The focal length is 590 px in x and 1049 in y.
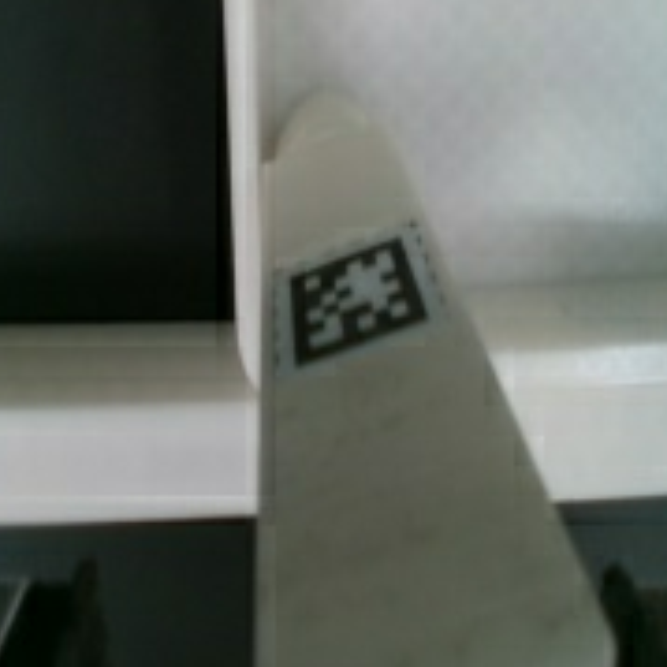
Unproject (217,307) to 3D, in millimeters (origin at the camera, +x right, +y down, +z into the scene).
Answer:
(-35, -4, 179)

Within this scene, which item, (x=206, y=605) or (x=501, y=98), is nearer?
(x=501, y=98)

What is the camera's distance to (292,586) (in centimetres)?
6.6

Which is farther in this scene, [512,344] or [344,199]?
[512,344]

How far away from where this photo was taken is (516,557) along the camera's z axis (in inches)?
2.53

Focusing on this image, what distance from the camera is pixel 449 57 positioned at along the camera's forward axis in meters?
0.166

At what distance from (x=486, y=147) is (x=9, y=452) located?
14.0cm

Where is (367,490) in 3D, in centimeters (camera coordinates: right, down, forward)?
(0.4, 1.1, 7.3)

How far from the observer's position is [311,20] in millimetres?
161

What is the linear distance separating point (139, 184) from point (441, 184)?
0.290 feet

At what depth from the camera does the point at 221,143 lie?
0.167m

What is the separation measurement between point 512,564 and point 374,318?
0.120 ft

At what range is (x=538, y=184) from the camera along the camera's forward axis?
0.178 meters

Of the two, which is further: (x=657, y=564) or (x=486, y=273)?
(x=657, y=564)

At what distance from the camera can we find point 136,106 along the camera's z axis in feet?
0.534

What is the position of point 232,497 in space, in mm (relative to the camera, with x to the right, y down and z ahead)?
(-28, 26, 163)

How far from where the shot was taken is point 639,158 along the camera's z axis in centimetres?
17.8

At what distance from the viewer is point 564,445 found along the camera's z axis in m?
0.169

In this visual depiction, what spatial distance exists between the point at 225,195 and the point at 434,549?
0.390 ft

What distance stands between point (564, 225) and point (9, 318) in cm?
16.8

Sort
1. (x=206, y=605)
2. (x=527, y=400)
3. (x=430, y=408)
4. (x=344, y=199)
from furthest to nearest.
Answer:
(x=206, y=605)
(x=527, y=400)
(x=344, y=199)
(x=430, y=408)

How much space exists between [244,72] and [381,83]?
46mm

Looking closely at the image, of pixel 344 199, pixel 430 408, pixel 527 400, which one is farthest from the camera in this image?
pixel 527 400
